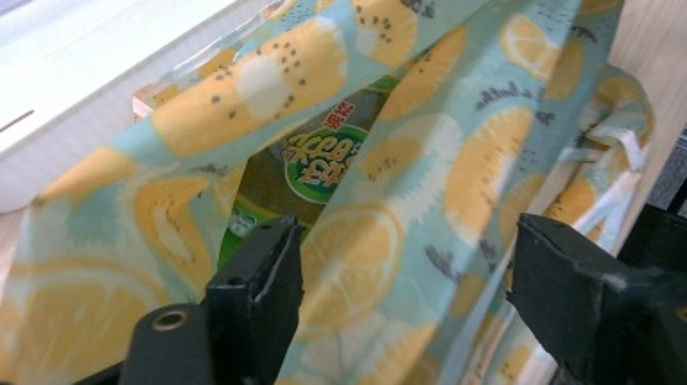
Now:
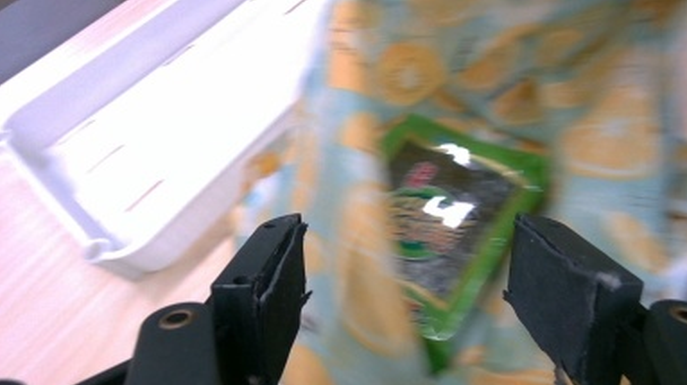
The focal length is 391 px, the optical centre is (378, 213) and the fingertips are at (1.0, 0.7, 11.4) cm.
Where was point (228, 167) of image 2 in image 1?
[107, 87]
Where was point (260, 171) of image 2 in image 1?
[153, 101]
